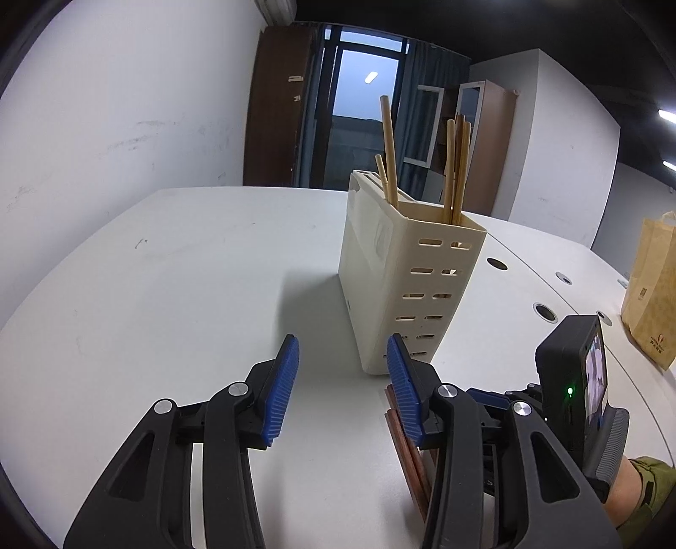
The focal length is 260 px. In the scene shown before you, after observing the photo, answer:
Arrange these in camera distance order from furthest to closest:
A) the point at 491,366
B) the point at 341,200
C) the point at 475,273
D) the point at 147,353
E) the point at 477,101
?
1. the point at 477,101
2. the point at 341,200
3. the point at 475,273
4. the point at 491,366
5. the point at 147,353

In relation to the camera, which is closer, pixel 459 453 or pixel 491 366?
pixel 459 453

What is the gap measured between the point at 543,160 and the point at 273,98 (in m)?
2.310

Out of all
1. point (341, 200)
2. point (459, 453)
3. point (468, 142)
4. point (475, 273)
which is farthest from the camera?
point (341, 200)

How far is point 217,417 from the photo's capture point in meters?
0.063

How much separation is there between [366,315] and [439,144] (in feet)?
9.060

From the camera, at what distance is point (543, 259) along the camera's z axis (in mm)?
636

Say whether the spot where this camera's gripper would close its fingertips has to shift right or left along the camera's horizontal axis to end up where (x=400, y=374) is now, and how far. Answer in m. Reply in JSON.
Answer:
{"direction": "right", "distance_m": 0.023}

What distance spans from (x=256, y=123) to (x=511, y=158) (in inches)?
86.20

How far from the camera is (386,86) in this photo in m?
2.410

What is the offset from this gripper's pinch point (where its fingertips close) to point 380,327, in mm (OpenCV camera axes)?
(32, 5, 81)

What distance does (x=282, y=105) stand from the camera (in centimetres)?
169.3

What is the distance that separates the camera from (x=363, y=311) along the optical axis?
25.3 cm

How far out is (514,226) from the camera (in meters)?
0.891

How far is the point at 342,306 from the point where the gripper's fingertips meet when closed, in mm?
211

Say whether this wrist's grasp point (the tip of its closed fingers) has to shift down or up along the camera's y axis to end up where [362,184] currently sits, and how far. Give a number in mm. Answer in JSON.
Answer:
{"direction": "up", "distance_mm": 133}

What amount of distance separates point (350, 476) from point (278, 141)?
7.196 ft

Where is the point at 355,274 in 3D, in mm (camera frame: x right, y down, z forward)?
(15, -5, 287)

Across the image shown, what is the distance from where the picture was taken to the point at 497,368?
270 mm

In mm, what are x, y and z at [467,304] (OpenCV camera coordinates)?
(200, 41, 378)

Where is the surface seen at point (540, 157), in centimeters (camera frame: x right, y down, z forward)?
(168.6, -103.5, 153.3)

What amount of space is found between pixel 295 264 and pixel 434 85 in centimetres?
307.7

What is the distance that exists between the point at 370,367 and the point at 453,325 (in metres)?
0.159

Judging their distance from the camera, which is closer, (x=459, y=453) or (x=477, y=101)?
(x=459, y=453)

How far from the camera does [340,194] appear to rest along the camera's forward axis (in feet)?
2.658

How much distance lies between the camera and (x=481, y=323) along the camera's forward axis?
342 mm

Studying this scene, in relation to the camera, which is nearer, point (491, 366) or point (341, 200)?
point (491, 366)
